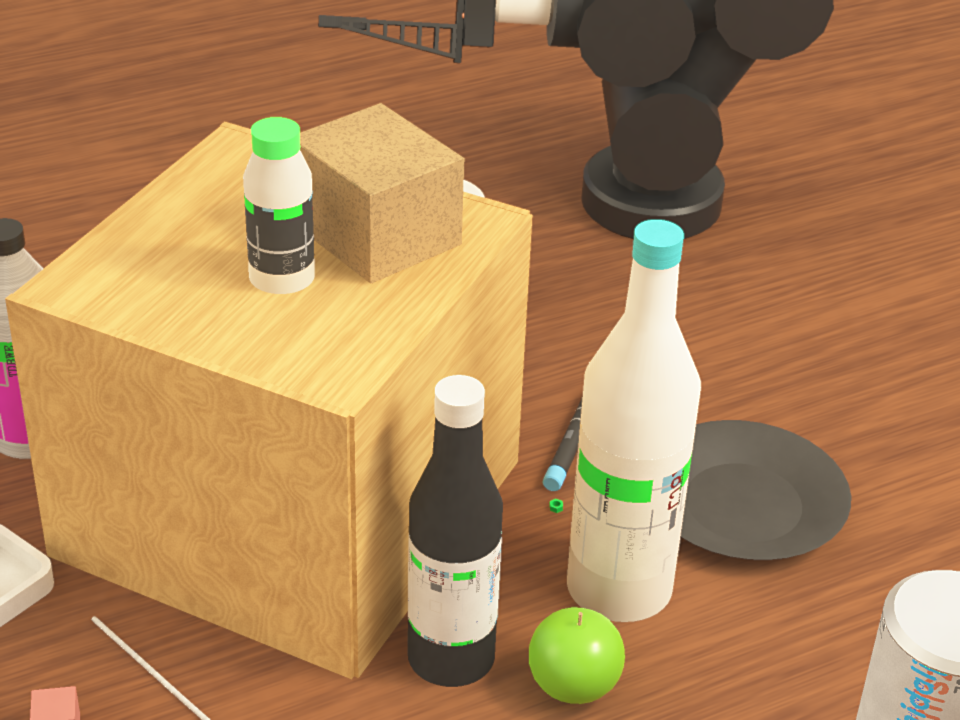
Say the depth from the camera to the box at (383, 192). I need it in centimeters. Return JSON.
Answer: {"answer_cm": 111.6}
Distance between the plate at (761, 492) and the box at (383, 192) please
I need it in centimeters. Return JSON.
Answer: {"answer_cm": 41.0}
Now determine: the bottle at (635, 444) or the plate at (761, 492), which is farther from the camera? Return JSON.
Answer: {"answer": "plate"}
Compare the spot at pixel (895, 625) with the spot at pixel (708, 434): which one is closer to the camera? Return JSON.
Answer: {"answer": "spot at pixel (895, 625)"}
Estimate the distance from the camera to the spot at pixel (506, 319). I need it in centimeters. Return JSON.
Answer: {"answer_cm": 124.0}
